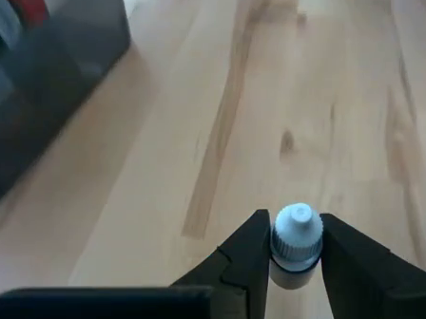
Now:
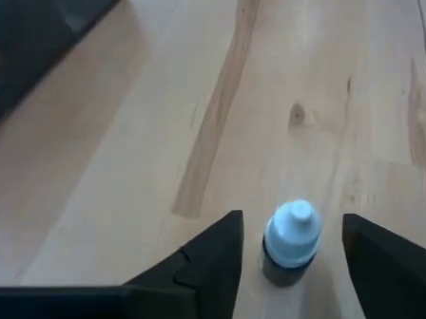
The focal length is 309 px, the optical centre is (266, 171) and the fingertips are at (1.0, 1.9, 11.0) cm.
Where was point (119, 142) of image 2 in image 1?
[133, 178]
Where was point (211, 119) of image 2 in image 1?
[212, 150]
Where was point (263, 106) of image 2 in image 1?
[257, 136]
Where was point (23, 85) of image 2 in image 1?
[50, 132]
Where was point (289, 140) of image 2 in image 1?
[281, 164]
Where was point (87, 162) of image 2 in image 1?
[106, 198]
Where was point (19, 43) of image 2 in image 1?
[47, 96]
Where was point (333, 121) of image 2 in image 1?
[319, 145]
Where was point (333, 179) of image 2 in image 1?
[321, 199]
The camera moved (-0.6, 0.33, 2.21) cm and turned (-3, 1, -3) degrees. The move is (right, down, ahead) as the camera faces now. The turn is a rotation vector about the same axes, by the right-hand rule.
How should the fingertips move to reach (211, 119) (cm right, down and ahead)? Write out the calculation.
In image 1: (212, 150)
Lens distortion: small
Without the rotation = (212, 150) rotated by (3, -1, 3) degrees = (208, 131)
Shift in y = 131 - 119 = 12 px
Pixels from centre = 131 - 171 = -40 px
Depth = (focal length * move down - pixels from centre * move ahead) / shift = (309 * 0.33 - (-40) * 2.21) / 12 = (101.97 - (-88.4)) / 12 = 190.37 / 12 = 15.9 cm
Right of the camera = (x - centre x) * depth / focal length = (211 - 266) * 15.9 / 309 = -2.8 cm
Down from the camera = (y - centre y) * depth / focal length = (119 - 171) * 15.9 / 309 = -2.7 cm
From the fingertips = (right, down, depth) - fingertips = (-2.8, -2.7, 15.9) - (1.0, 1.9, 11.0) = (-3.8, -4.6, 4.9) cm
Between the fingers? no
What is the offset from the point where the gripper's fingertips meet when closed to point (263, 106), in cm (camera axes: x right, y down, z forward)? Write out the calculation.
In image 1: (257, 136)
Lens distortion: small
Without the rotation = (257, 136) rotated by (3, -1, 3) degrees = (254, 119)
Shift in y = 119 - 106 = 13 px
Pixels from centre = 119 - 171 = -52 px
Depth = (focal length * move down - pixels from centre * move ahead) / shift = (309 * 0.33 - (-52) * 2.21) / 13 = (101.97 - (-114.92)) / 13 = 216.89 / 13 = 16.7 cm
Right of the camera = (x - centre x) * depth / focal length = (263 - 266) * 16.7 / 309 = -0.2 cm
Down from the camera = (y - centre y) * depth / focal length = (106 - 171) * 16.7 / 309 = -3.5 cm
From the fingertips = (right, down, depth) - fingertips = (-0.2, -3.5, 16.7) - (1.0, 1.9, 11.0) = (-1.2, -5.4, 5.7) cm
Between the fingers? no
